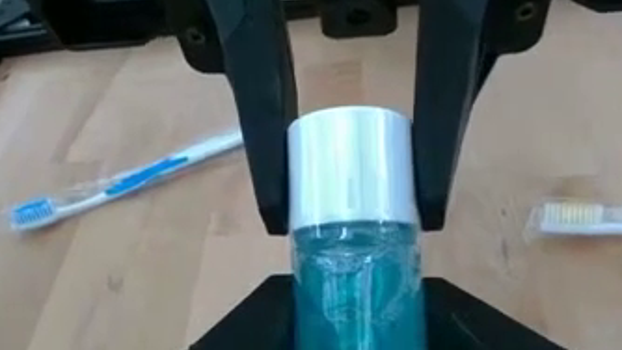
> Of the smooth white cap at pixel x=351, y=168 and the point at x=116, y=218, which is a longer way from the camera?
the point at x=116, y=218
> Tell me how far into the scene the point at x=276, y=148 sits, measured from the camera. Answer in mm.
106 mm
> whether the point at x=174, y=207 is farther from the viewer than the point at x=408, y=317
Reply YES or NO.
YES
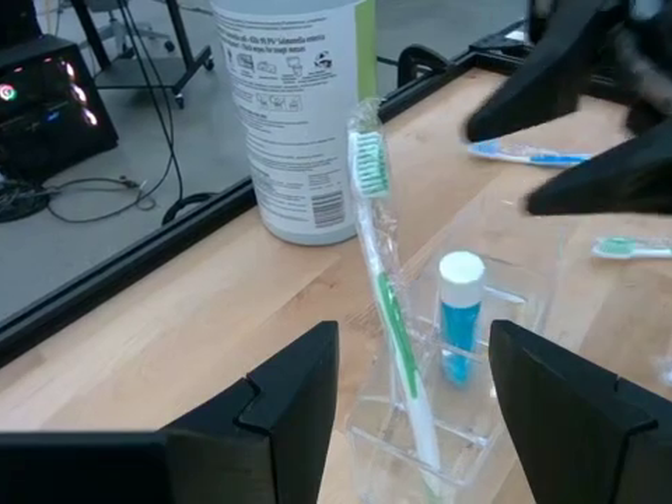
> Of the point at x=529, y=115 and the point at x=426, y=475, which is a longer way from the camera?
the point at x=426, y=475
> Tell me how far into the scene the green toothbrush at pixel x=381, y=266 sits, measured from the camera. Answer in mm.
208 mm
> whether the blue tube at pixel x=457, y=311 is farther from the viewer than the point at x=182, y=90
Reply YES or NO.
NO
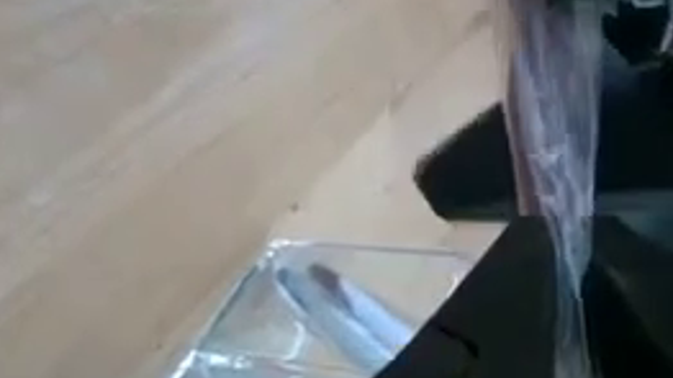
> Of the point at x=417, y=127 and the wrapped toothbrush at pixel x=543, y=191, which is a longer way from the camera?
the point at x=417, y=127
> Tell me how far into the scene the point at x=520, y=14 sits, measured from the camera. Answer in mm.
104 mm
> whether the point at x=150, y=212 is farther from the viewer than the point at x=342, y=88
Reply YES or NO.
NO
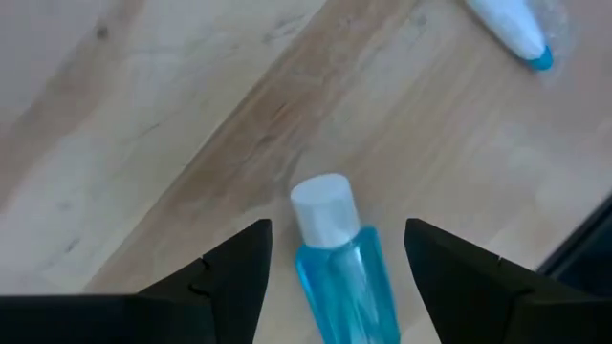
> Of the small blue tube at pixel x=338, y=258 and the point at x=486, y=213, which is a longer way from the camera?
the point at x=486, y=213
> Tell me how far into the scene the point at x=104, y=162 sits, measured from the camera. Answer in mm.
109 mm
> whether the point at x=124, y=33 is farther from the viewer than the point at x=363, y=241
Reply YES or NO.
NO
